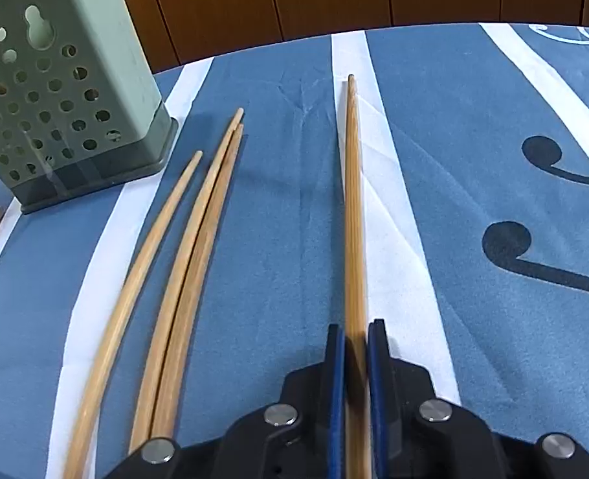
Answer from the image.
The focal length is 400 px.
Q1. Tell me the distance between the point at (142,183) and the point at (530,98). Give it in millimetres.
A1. 238

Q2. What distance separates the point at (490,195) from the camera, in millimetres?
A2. 157

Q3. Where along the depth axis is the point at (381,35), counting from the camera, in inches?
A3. 11.4

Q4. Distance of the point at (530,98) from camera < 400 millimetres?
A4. yes

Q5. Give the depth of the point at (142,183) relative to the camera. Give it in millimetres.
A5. 222

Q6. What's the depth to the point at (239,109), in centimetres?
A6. 24.0

